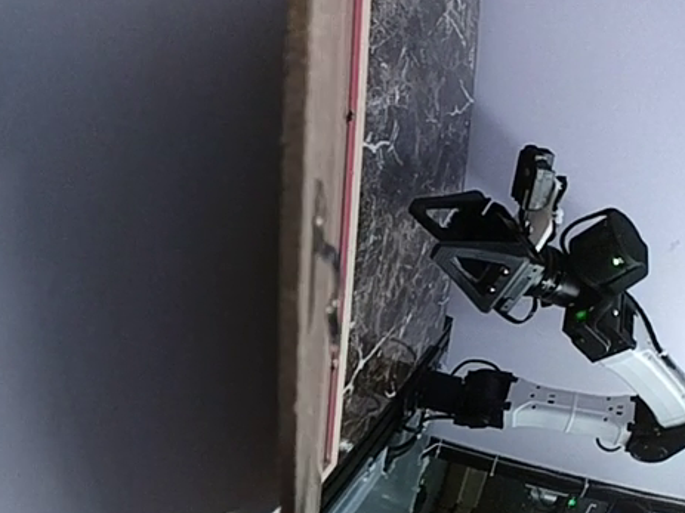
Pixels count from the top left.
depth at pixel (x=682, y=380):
52.2cm
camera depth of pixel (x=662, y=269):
78.1cm
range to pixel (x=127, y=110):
18.2cm
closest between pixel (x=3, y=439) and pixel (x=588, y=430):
pixel (x=3, y=439)
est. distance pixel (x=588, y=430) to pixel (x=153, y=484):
61.6cm
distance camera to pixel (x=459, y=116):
70.7cm
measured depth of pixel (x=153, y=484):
22.7cm
